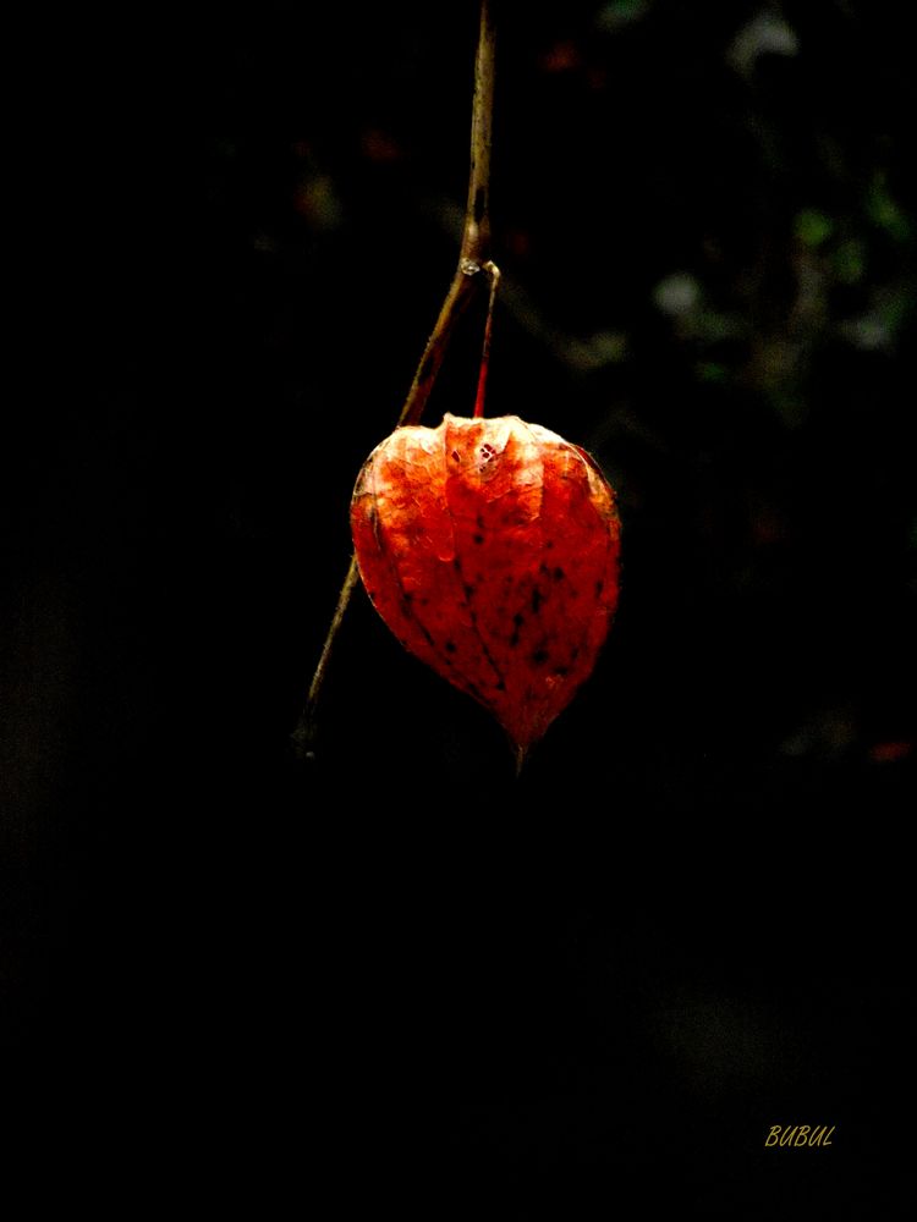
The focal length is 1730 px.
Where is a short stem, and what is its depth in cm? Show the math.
Location: (487, 337)
Opposite edges: (478, 416), (494, 263)
Size in the image = √((494 - 478)² + (416 - 263)²) = 154 px
True size ≈ 2.3 cm
Distance from the camera = focal length · true size / size in the image = 1730 · 2.3 / 154 = 25.8 cm
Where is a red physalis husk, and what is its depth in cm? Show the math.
Location: (490, 560)
Opposite edges: (427, 428), (561, 709)
Size in the image = √((561 - 427)² + (709 - 428)²) = 311 px
True size ≈ 4.6 cm
Distance from the camera = focal length · true size / size in the image = 1730 · 4.6 / 311 = 25.6 cm
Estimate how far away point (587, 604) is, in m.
0.255
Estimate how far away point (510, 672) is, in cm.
25.7
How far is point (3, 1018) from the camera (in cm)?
34.4
